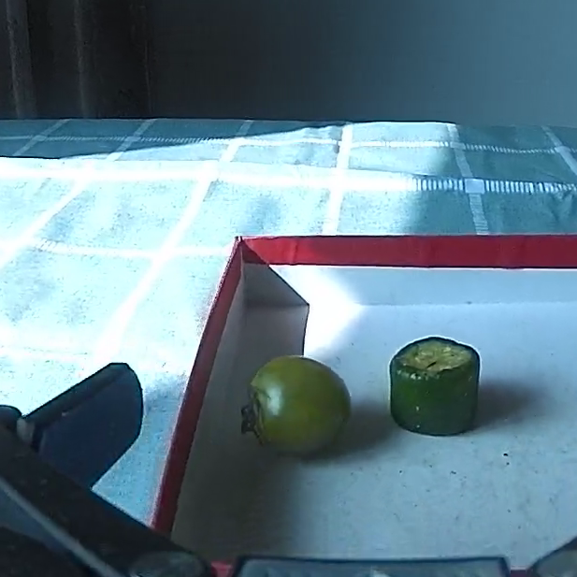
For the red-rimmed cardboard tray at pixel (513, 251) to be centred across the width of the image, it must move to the left.
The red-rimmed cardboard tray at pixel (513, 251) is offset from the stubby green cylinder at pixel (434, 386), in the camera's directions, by 47 millimeters to the right, 40 millimeters up and 96 millimeters forward.
